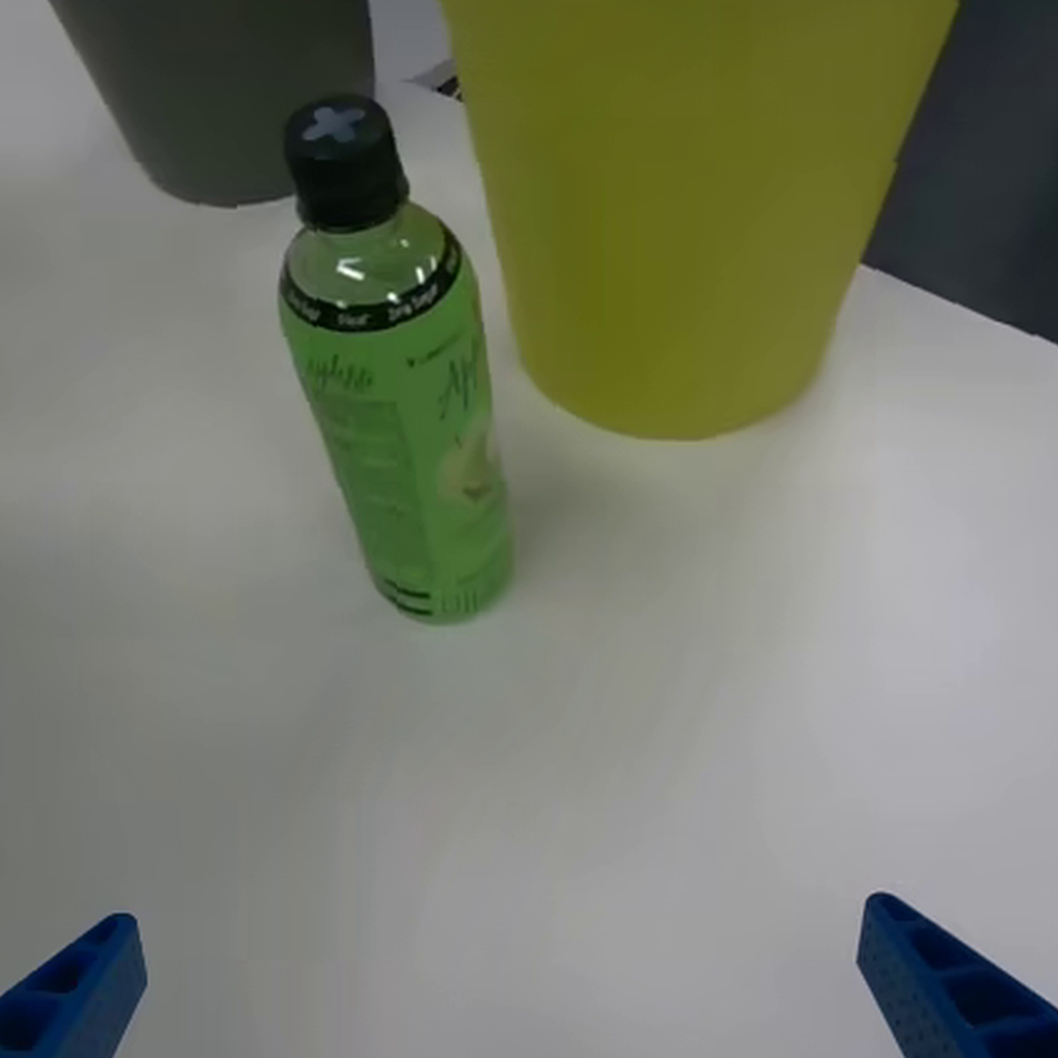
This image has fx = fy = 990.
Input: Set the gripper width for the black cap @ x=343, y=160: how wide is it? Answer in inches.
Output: approx. 1.1 in
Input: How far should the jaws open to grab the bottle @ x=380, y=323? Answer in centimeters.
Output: approx. 5.9 cm
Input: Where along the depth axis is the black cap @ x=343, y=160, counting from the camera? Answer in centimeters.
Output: approx. 25.3 cm
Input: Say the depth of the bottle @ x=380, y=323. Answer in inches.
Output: approx. 11.2 in
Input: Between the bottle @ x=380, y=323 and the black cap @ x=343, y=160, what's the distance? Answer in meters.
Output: approx. 0.045 m
